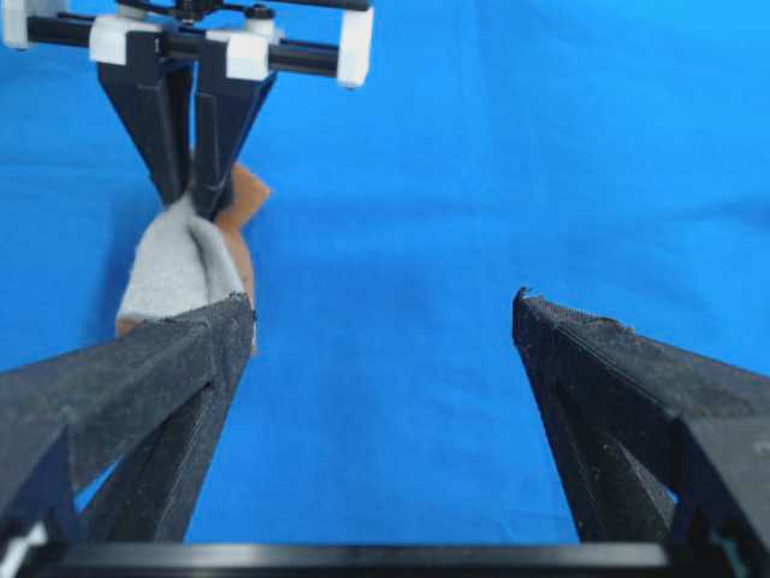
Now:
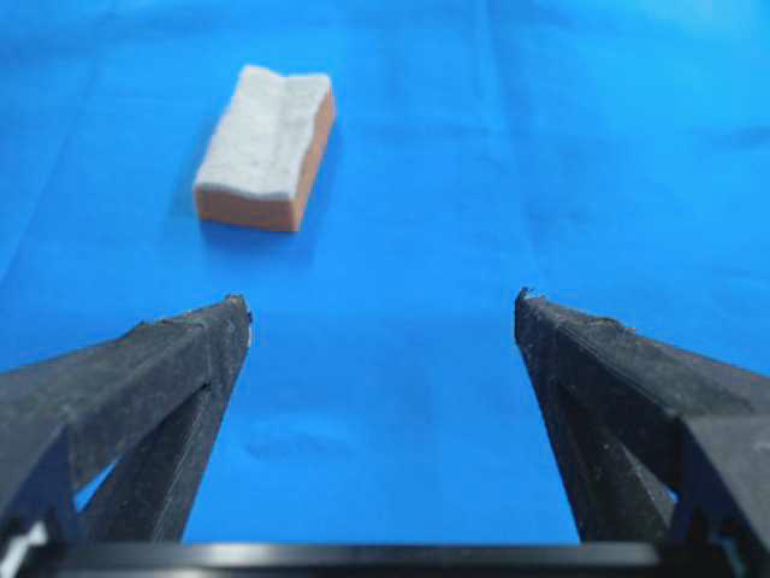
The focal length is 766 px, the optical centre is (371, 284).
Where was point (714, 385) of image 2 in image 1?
on the gripper
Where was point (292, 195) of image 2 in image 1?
hidden
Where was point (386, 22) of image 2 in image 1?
hidden
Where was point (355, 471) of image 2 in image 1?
out of view
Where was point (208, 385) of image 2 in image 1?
on the gripper
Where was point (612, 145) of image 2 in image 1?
[641, 226]
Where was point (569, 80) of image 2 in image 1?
[587, 123]
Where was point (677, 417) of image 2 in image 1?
on the gripper
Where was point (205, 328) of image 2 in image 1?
on the gripper
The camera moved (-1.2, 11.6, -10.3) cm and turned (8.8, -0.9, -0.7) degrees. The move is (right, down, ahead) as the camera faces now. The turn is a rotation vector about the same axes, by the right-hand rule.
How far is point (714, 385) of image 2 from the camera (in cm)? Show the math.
Same point in image 1: it moves with the camera, so can't triangulate
Depth ~ 10.2 cm
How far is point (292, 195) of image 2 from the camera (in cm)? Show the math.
Same point in image 1: hidden, so can't triangulate
Depth ~ 39.9 cm
